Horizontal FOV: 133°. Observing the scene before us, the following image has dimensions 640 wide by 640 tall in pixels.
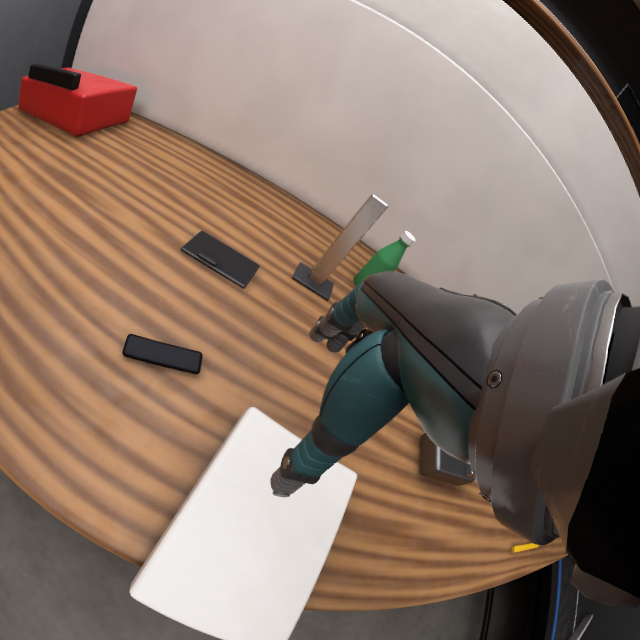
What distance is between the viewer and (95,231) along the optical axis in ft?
1.142

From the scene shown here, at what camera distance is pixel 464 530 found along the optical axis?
0.399 m

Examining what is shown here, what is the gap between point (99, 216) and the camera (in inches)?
14.41

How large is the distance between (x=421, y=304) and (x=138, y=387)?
1.102ft

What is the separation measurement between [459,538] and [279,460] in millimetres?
438

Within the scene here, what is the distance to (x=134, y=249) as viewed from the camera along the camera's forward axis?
1.246ft

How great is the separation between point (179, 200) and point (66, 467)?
531 millimetres

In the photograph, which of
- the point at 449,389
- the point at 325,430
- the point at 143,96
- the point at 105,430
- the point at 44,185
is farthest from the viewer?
the point at 143,96

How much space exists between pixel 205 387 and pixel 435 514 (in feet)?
1.519

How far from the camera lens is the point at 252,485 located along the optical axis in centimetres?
26.2

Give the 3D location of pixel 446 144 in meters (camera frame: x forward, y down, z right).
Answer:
(0.564, -0.458, 0.330)

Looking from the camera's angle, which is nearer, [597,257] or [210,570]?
[210,570]

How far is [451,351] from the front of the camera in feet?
0.206

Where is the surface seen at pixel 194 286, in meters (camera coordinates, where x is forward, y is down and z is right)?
(0.412, -0.054, -0.203)

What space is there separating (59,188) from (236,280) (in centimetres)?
45.2

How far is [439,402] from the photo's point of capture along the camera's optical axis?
62 mm

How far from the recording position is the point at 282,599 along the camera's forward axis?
18.7 cm

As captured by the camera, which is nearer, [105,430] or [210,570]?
[210,570]

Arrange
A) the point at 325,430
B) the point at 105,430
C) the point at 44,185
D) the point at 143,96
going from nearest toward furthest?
the point at 325,430 < the point at 105,430 < the point at 44,185 < the point at 143,96

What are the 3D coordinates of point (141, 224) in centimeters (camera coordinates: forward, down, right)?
(41.4, -17.7, -33.0)

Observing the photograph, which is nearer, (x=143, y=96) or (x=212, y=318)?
(x=212, y=318)

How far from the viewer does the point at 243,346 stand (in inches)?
15.86

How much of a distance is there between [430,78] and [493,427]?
0.777m
